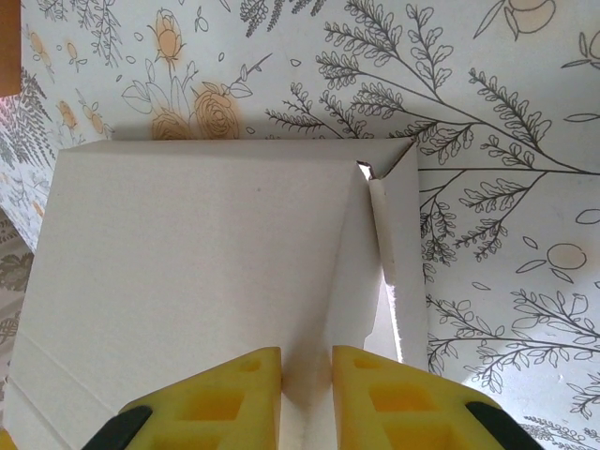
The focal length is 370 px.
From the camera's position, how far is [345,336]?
98 millimetres

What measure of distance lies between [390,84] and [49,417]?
206 mm

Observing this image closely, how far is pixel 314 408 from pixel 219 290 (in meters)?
0.044

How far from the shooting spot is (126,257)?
0.479 ft

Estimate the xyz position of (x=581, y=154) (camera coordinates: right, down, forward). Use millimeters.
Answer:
(69, -17, 89)

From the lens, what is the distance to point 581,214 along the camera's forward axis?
0.095 metres

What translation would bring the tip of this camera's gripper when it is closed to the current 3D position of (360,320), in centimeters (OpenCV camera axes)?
(1.5, -0.9, 1.0)

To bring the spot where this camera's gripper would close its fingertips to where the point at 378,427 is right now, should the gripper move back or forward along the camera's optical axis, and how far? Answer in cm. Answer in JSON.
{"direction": "back", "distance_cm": 3.6}

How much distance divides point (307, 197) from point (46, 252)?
171 millimetres

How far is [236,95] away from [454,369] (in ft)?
0.470

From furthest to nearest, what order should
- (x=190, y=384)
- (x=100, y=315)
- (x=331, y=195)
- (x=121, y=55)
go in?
(x=121, y=55) → (x=100, y=315) → (x=331, y=195) → (x=190, y=384)

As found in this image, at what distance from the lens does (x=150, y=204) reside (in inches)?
5.52

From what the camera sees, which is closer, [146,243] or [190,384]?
[190,384]

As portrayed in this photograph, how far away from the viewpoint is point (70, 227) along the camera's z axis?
0.592 ft

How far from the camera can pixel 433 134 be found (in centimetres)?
10.8

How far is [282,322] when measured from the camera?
97mm

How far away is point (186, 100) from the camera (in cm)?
16.8

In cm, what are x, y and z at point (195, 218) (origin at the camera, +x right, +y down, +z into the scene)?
(-3.6, -0.2, 12.3)

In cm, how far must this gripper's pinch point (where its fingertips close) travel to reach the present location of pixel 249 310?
2.2

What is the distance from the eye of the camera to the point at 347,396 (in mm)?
67

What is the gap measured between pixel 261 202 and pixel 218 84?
7.1 cm

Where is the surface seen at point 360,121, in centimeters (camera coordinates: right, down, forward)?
(1.9, -3.4, 12.1)

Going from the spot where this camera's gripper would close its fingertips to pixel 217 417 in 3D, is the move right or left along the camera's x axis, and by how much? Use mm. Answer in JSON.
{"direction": "left", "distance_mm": 18}

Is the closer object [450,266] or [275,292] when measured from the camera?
[275,292]

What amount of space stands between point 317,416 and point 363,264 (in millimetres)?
40

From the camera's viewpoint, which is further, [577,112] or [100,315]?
[100,315]

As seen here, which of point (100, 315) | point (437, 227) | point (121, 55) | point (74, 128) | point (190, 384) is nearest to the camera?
point (190, 384)
